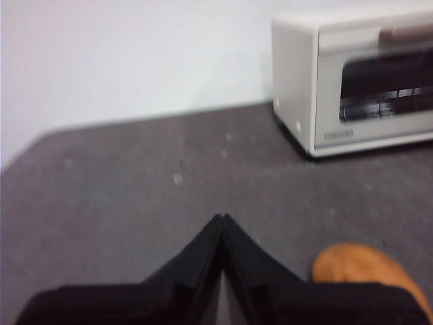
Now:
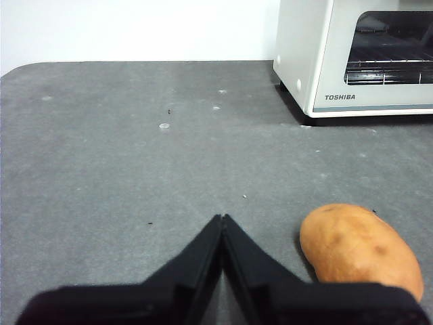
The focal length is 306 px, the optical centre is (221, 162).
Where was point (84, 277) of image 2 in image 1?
out of view
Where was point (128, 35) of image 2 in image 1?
[138, 95]
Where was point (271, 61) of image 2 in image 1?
[271, 104]
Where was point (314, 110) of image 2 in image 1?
[316, 148]
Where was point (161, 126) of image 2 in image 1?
[174, 177]
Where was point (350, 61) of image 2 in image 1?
[343, 99]
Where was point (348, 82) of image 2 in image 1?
[344, 119]
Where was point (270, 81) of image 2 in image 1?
[273, 121]
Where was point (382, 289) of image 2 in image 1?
on the gripper
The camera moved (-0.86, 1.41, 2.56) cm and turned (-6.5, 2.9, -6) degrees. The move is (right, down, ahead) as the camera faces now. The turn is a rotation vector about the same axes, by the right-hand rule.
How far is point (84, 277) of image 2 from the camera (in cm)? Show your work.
Same point in image 1: out of view, so can't triangulate
Depth ≈ 24.2 cm
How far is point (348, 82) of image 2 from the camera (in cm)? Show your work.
Same point in image 1: (344, 119)
Lens distortion: small
With the camera's turn undone = (344, 119) rotated by (6.5, -2.9, 6) degrees = (334, 97)
Disparity in y = 97 − 82 = 15 px
Pixels from centre = 97 − 162 = -65 px
Depth = (focal length × move down − pixels from centre × move ahead) ÷ disparity = (306 × 1.41 − (-65) × 2.56) ÷ 15 = (431.46 − (-166.4)) ÷ 15 = 597.86 ÷ 15 = 39.9 cm
